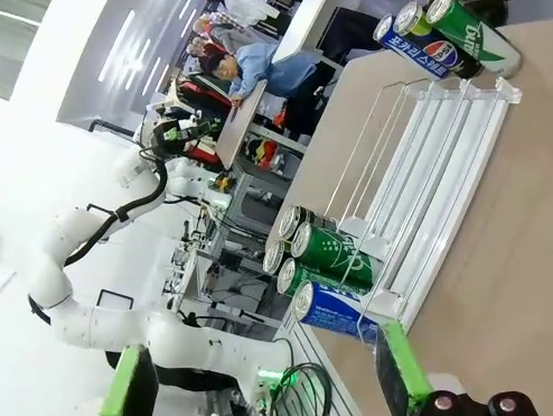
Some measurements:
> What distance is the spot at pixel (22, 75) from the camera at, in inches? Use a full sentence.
In this image, the depth of the spot at pixel (22, 75) is roughly 152.3 in.
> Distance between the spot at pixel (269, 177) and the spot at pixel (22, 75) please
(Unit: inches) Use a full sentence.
The spot at pixel (22, 75) lies at a distance from the spot at pixel (269, 177) of about 127.5 in.
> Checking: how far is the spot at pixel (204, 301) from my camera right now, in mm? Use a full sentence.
The spot at pixel (204, 301) lies at roughly 3375 mm from the camera.
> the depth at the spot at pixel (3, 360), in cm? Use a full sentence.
The distance between the lens and the spot at pixel (3, 360) is 272.8 cm.
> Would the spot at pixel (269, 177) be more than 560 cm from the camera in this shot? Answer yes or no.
No
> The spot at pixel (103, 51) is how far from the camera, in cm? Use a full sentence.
In camera coordinates, the spot at pixel (103, 51) has a depth of 456.7 cm.
